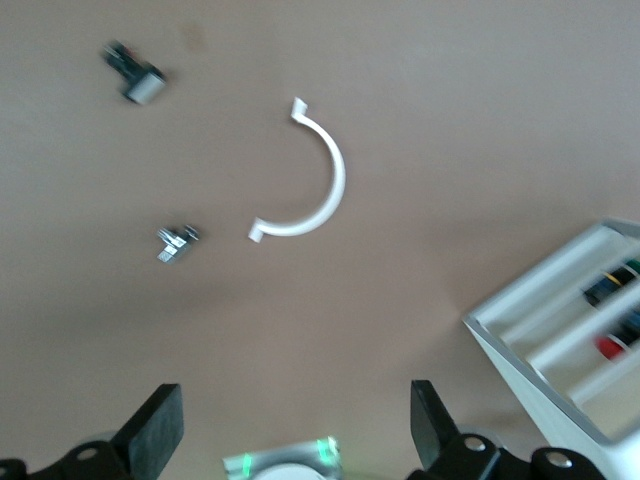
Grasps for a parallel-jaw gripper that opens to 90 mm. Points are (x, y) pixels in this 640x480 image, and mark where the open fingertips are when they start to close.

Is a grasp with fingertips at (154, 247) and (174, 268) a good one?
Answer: Yes

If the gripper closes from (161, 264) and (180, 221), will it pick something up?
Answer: Yes

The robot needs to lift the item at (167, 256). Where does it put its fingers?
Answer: [[156, 223], [189, 255]]

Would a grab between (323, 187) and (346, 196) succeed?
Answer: Yes

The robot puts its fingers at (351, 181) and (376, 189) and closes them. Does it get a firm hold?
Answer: No

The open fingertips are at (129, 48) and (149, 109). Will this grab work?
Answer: No

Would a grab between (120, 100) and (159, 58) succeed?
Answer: Yes

